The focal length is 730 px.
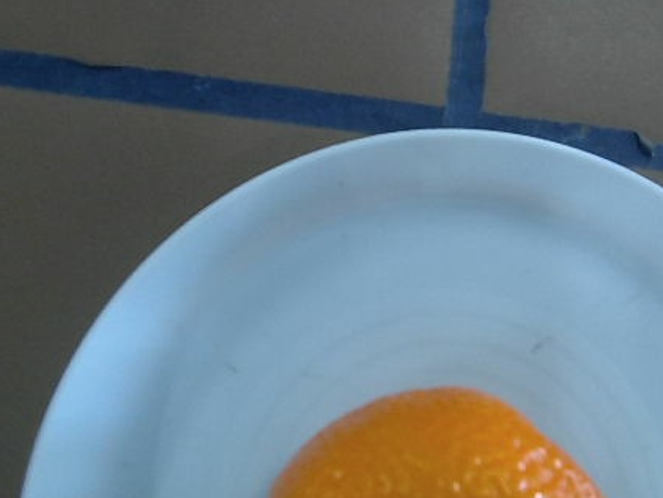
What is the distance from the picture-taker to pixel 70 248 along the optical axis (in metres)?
0.185

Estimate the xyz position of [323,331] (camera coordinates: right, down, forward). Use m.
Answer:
(-0.002, 0.020, 0.176)

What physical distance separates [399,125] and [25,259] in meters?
0.099

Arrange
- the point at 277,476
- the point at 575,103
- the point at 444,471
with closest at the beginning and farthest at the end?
the point at 444,471 < the point at 277,476 < the point at 575,103

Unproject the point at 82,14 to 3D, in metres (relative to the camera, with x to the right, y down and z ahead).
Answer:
(-0.064, -0.061, 0.191)

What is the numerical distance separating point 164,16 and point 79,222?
5.8 centimetres

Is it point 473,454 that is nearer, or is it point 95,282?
point 473,454

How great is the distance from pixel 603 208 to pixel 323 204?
0.221 ft

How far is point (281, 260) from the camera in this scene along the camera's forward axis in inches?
6.80

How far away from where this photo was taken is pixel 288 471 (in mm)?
157

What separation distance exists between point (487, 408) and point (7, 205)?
126mm

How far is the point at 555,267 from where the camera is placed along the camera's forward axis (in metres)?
0.177

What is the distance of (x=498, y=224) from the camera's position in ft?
0.577

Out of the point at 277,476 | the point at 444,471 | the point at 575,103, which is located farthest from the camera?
the point at 575,103

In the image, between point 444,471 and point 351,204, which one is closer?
point 444,471

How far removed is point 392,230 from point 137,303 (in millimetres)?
61

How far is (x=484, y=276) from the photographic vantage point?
17.7 cm

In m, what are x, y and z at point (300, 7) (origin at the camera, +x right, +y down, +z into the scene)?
(-0.008, -0.064, 0.191)

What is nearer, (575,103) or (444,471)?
(444,471)

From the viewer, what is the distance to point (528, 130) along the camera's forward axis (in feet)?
0.614

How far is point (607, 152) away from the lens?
0.612 feet

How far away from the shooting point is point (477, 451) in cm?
13.9

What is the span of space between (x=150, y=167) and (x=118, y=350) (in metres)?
0.048
